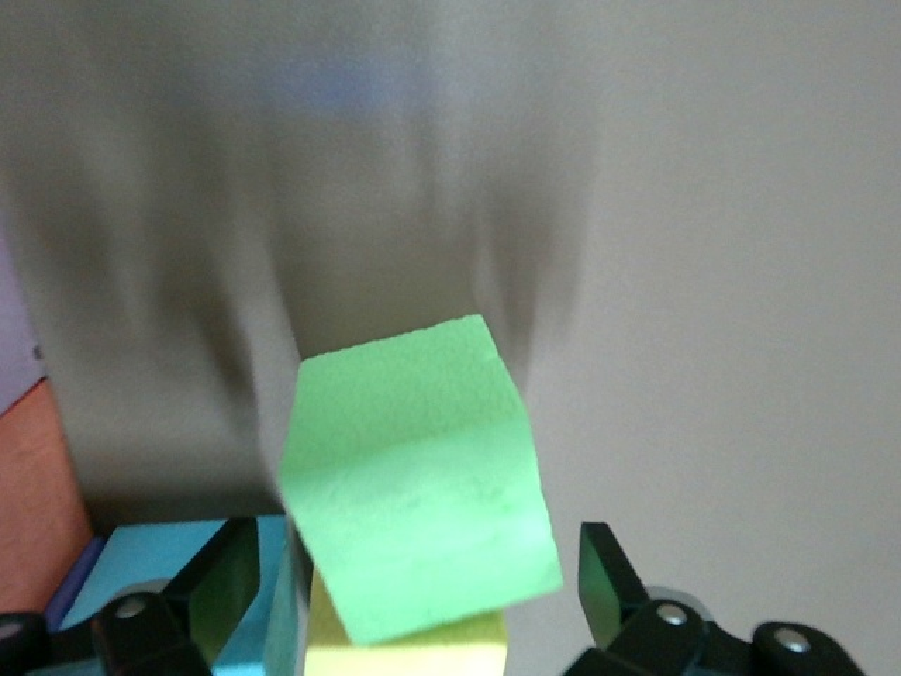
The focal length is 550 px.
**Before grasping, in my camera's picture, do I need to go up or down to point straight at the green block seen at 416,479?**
up

